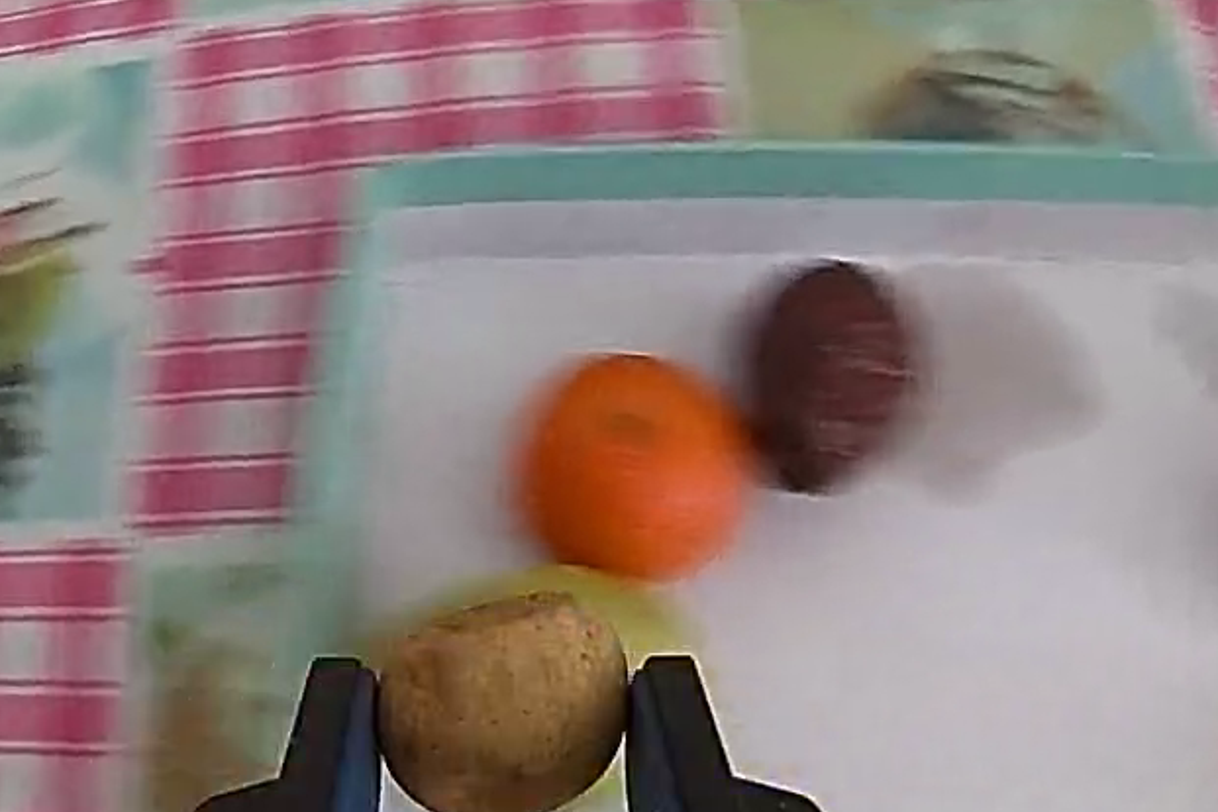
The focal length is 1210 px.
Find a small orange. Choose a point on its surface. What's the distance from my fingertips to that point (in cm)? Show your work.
Where the fingertips would meet: at (498, 717), depth ≈ 12.9 cm
Small orange: at (630, 475), depth ≈ 18.1 cm
Forward = object depth - fingertip depth = 18.1 - 12.9 = 5.2 cm
Right of the fingertips ≈ 2.0 cm
Down from the fingertips ≈ -2.3 cm
Straight-line distance = √(forward² + right² + down²) = √(5.2² + 2.0² + (-2.3)²) = 6.0 cm
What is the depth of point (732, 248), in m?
0.229
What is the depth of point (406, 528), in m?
0.211
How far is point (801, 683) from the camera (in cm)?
19.3
